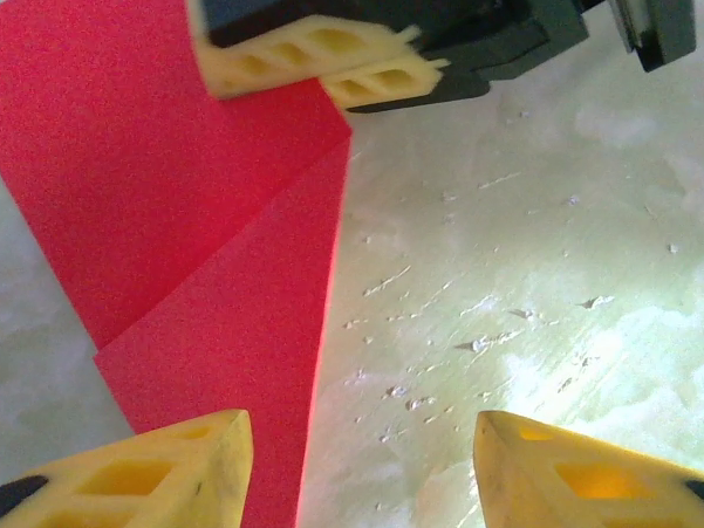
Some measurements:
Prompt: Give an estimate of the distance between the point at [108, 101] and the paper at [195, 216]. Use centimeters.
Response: 4.4 centimeters

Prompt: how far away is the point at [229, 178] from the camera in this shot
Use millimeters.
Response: 133 millimeters

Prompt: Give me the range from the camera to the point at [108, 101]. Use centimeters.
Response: 13.7 centimeters

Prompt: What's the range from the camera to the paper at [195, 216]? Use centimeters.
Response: 13.5 centimeters

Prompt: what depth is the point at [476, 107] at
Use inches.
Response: 5.8 inches

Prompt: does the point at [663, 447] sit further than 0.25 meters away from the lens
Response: No

